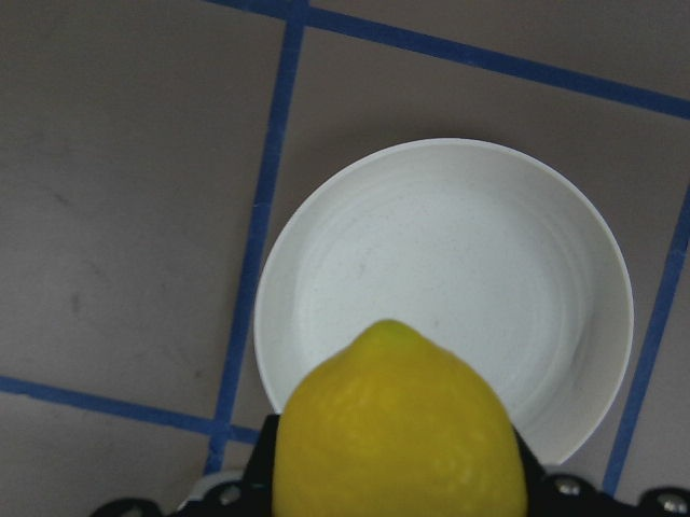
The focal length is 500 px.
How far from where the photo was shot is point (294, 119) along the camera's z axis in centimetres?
27.2

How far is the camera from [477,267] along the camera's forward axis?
0.282 meters

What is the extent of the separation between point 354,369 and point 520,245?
0.167 metres

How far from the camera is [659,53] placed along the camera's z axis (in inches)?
10.58

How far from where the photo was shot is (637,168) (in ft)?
0.910

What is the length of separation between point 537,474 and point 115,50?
0.276 meters

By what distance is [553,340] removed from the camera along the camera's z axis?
0.288 m

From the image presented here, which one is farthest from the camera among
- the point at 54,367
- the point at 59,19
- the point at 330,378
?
the point at 54,367

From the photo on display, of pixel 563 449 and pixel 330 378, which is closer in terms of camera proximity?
pixel 330 378

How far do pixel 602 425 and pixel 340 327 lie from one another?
168 millimetres

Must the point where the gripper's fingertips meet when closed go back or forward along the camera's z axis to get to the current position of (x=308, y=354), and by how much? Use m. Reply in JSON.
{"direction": "forward", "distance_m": 0.123}

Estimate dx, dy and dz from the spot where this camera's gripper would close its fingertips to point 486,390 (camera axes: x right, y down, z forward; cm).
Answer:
(3.6, -1.3, 1.1)

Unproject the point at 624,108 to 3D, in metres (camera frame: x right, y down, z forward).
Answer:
(0.151, -0.082, 0.273)

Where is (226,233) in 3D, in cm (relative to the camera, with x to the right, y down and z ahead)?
(-6.7, -1.4, 28.1)

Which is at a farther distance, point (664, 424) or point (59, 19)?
point (664, 424)

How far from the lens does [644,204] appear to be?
280 millimetres

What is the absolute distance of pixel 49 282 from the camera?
0.284 metres

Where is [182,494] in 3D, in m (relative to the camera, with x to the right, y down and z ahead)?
(-0.100, 0.143, 0.303)

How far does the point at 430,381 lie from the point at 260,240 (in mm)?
162

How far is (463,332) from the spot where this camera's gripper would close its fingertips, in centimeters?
13.9

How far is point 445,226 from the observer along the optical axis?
0.278 meters

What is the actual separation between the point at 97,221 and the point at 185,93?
0.087 metres

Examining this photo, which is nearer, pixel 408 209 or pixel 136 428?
pixel 408 209

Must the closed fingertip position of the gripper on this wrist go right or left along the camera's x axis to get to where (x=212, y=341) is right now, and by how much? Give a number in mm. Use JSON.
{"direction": "left", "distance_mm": 89}

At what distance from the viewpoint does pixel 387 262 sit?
280 millimetres

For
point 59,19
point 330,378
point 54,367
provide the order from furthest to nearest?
point 54,367, point 59,19, point 330,378

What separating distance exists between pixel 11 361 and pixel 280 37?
0.789 feet
